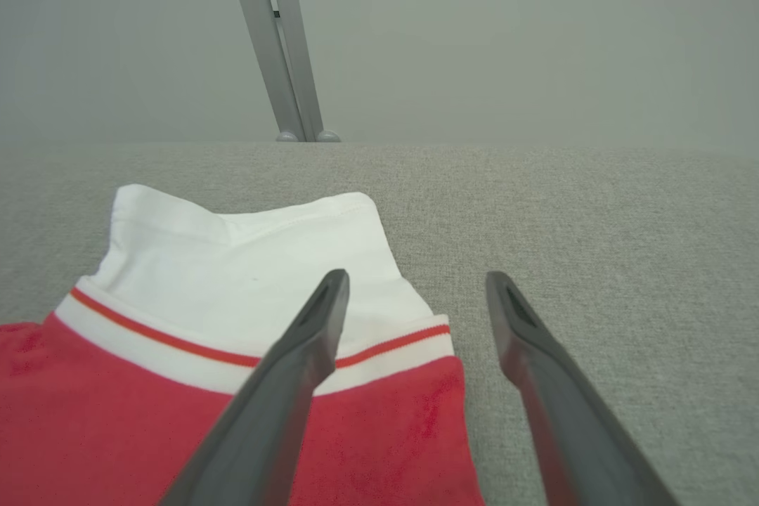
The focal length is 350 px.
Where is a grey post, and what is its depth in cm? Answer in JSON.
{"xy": [280, 73], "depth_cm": 51.5}
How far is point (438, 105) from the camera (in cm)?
53.0
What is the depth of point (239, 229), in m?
0.18
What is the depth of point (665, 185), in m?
0.23
